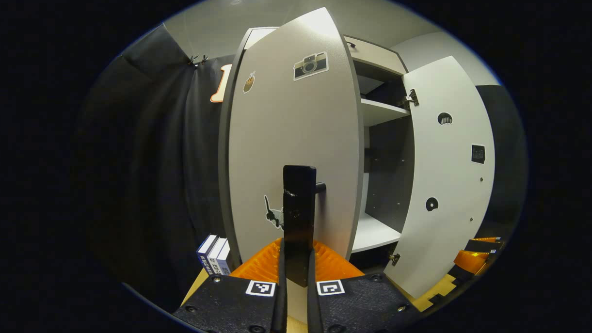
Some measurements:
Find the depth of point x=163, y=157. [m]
0.484 m

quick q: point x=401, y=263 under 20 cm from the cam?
nope

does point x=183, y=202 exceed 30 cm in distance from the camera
yep

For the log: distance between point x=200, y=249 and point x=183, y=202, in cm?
34.3 cm

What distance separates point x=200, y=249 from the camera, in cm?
38.6 cm

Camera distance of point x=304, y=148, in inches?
5.6 in

